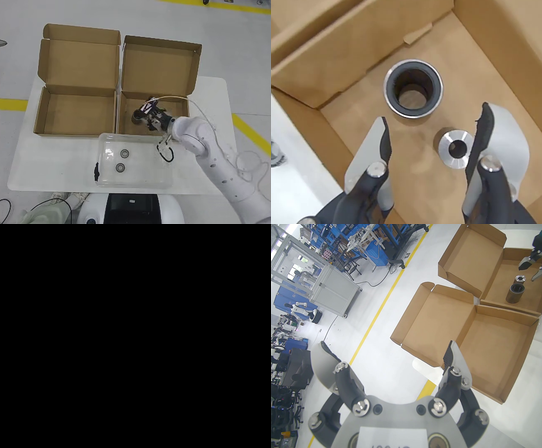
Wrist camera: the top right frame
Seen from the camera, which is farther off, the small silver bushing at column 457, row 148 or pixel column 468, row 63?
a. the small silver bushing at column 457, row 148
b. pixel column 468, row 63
b
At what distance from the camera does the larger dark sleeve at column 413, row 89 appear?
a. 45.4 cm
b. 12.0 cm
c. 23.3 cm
c
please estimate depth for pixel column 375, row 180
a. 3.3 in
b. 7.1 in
a
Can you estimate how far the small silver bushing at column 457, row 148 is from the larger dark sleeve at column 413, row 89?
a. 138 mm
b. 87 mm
b
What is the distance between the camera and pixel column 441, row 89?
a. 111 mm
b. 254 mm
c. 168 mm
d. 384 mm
c
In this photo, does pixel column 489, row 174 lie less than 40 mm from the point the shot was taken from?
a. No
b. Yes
a
